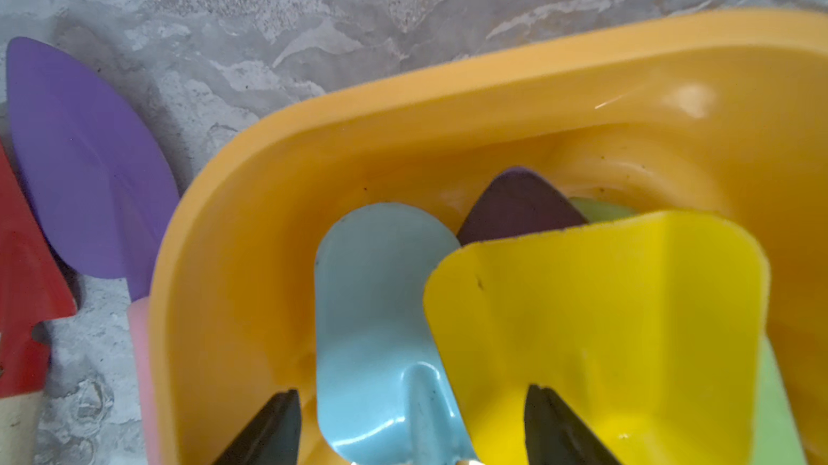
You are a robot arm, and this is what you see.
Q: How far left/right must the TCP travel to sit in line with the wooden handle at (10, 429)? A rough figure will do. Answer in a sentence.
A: With respect to the gripper tips, the lateral displacement of the wooden handle at (10, 429) is 7 inches to the left.
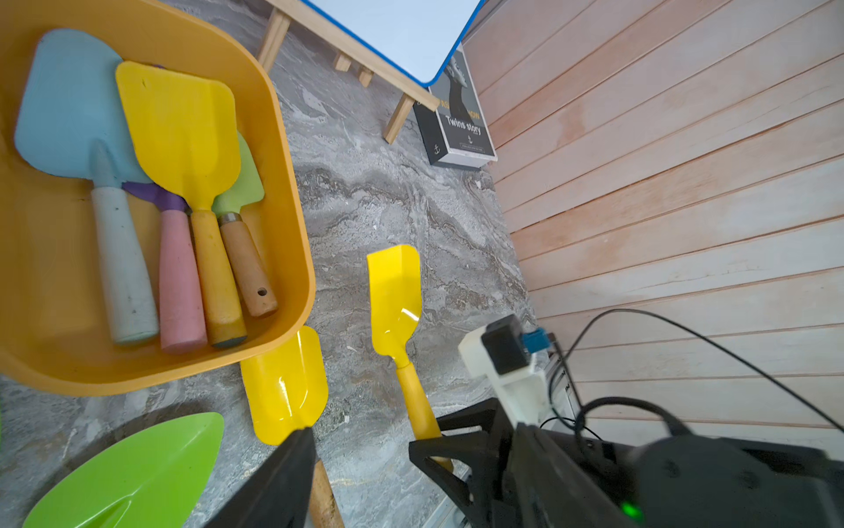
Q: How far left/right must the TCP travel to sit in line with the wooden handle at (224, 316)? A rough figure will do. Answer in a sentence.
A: With respect to the gripper tips, the lateral displacement of the wooden handle at (224, 316) is 6 inches to the left.
